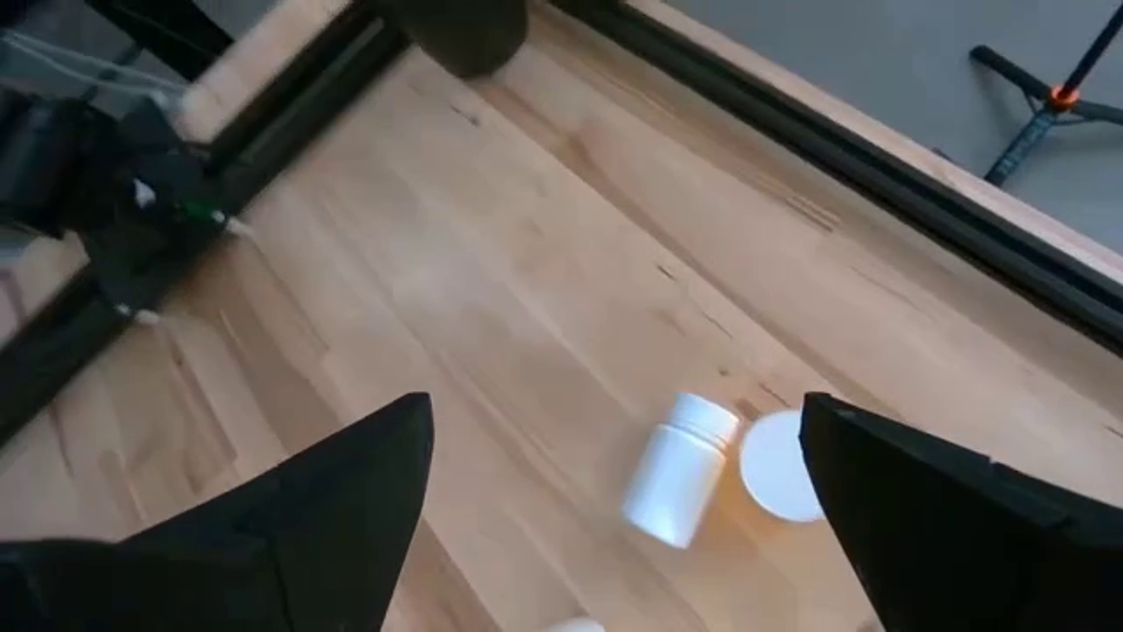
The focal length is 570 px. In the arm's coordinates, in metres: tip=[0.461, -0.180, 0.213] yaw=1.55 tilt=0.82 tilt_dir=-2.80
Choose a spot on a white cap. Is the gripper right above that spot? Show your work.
White cap: pixel (783, 464)
Spot straight below the gripper: (741, 498)
Gap right in the image ≈ 0.024 m
Gap up in the image ≈ 0.008 m
Image right, in the arm's axes = (cos(yaw), sin(yaw)) = (cos(1.55), sin(1.55)) = (0.021, 1.000)
Image up, in the arm's axes = (-sin(yaw), cos(yaw)) = (-1.000, 0.021)
Move = gap right × image right + gap up × image up = 0.024 × (0.021, 1.000) + 0.008 × (-1.000, 0.021) = (-0.007, 0.024) m
New position = tip + move = (0.461, -0.180) + (-0.007, 0.024) = (0.454, -0.156) m
Distance to move = √((-0.007)² + 0.024²) = 0.025 m
Lined up (within 0.02 m)? 0.025 ≥ 0.02, so no
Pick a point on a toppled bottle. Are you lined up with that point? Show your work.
Toppled bottle: pixel (681, 466)
Spot straight below the gripper: (741, 498)
Gap right in the image ≈ -0.023 m
Gap up in the image ≈ 0.014 m
Image right, in the arm's axes = (cos(yaw), sin(yaw)) = (cos(1.55), sin(1.55)) = (0.021, 1.000)
Image up, in the arm's axes = (-sin(yaw), cos(yaw)) = (-1.000, 0.021)
Move = gap right × image right + gap up × image up = -0.023 × (0.021, 1.000) + 0.014 × (-1.000, 0.021) = (-0.014, -0.023) m
New position = tip + move = (0.461, -0.180) + (-0.014, -0.023) = (0.447, -0.203) m
Distance to move = √((-0.014)² + (-0.023)²) = 0.027 m
Lined up (within 0.02 m)? 0.027 ≥ 0.02, so no
